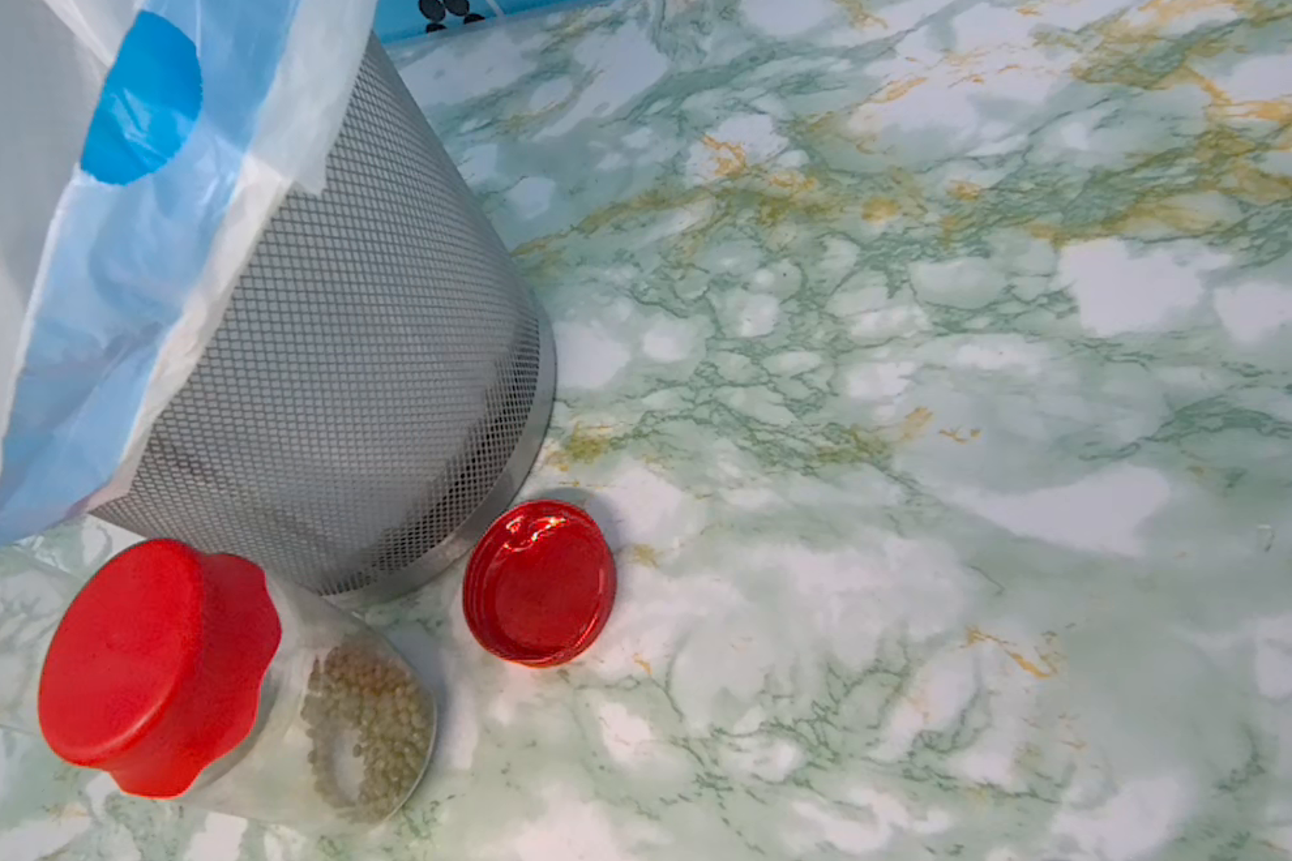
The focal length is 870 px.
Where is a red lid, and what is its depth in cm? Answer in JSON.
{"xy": [166, 633], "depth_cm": 25.8}
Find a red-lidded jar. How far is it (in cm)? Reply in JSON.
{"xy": [227, 692], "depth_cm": 26.0}
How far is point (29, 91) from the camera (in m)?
0.19
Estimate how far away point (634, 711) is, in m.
0.32
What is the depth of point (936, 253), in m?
0.37
